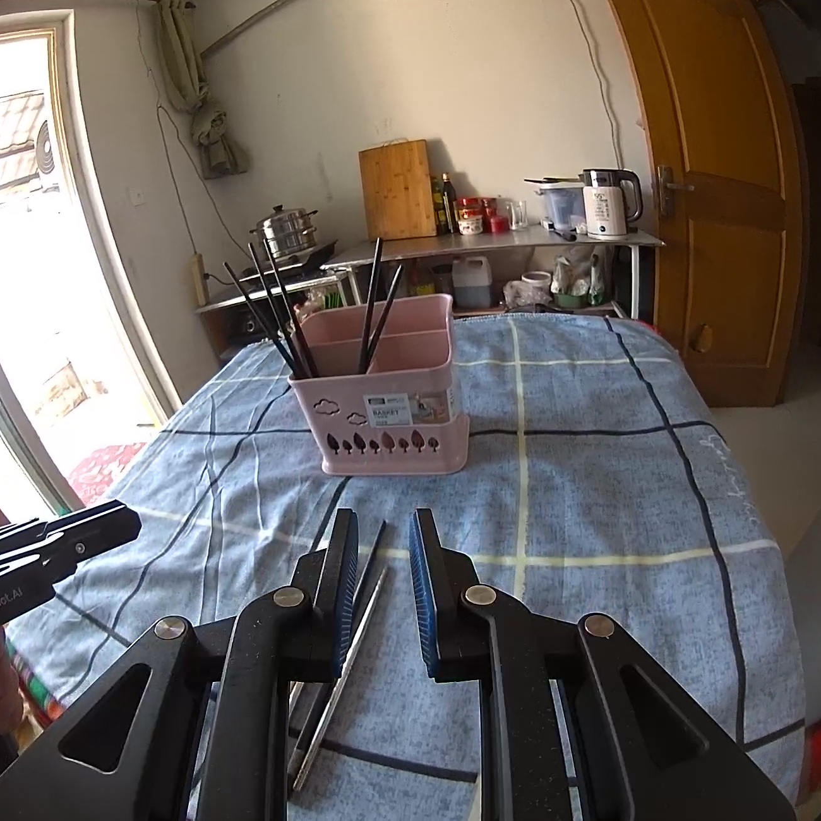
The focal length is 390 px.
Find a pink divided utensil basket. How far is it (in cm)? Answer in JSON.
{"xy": [389, 417], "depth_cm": 34.1}
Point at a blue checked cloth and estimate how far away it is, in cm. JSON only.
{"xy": [604, 506], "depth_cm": 27.0}
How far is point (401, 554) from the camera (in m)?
0.292
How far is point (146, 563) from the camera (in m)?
0.327
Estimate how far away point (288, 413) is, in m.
0.507
